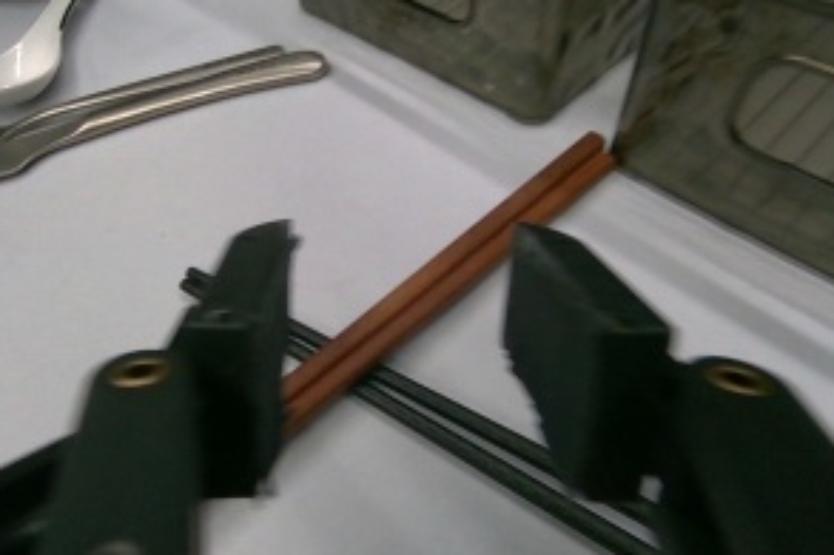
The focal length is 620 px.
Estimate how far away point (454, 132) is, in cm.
24.0
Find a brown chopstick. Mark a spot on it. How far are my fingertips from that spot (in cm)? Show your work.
Where the fingertips would meet: pixel (387, 258), depth ≈ 11.2 cm
Brown chopstick: pixel (456, 268), depth ≈ 19.0 cm
Ahead = object depth − fingertip depth = 19.0 − 11.2 = 7.8 cm
Right of the fingertips ≈ 2.8 cm
Down from the fingertips ≈ 0.8 cm
Straight-line distance = √(ahead² + right² + down²) = √(7.8² + 2.8² + 0.8²) = 8.3 cm
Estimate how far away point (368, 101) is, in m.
0.259
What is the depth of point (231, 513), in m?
0.157
